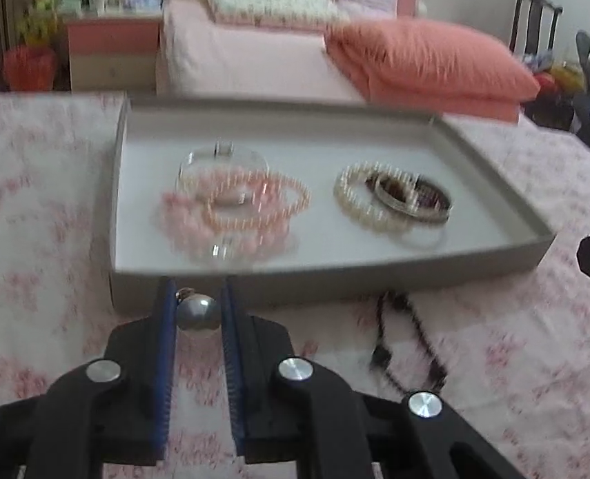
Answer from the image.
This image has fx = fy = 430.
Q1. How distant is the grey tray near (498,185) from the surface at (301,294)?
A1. 0.236 m

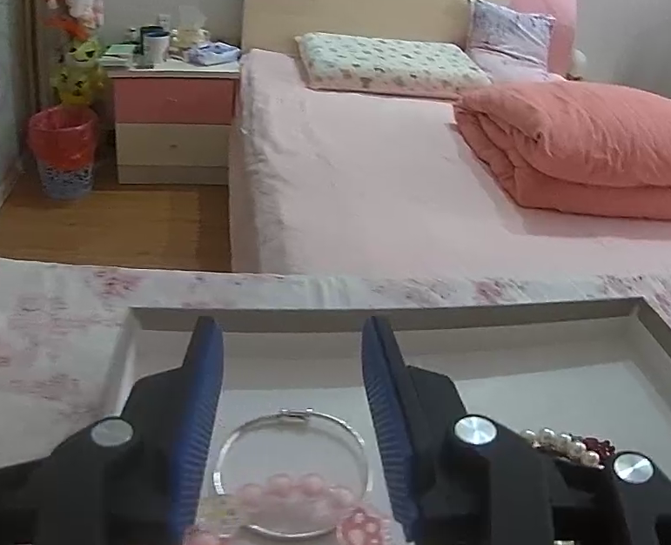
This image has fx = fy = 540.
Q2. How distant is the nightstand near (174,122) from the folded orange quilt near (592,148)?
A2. 1.367 m

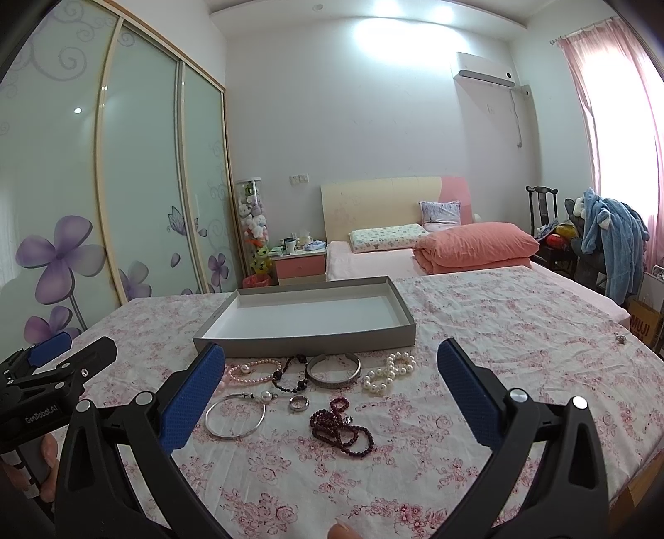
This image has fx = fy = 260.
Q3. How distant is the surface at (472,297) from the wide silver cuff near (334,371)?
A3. 0.306 m

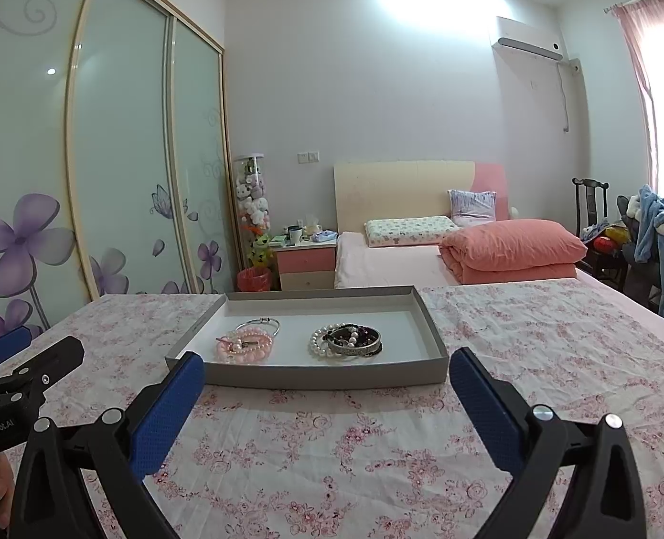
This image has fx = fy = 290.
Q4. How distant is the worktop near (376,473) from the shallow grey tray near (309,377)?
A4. 0.124 m

